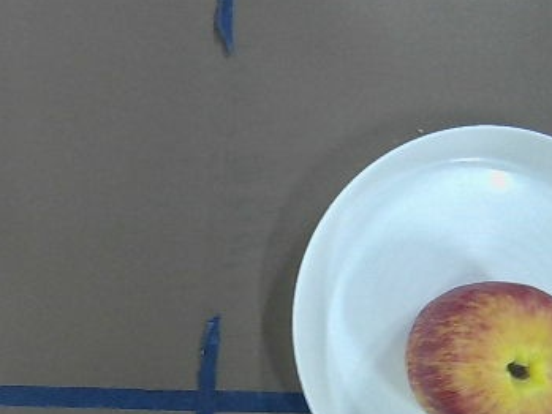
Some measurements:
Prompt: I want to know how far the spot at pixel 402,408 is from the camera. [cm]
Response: 34.4 cm

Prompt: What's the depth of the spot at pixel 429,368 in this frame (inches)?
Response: 12.2 in

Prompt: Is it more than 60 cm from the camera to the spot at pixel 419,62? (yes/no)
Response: No

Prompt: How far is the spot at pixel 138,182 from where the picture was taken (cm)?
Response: 35.1 cm

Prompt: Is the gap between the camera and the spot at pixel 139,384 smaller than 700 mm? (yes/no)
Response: Yes

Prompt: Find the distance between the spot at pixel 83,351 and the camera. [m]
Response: 0.335 m

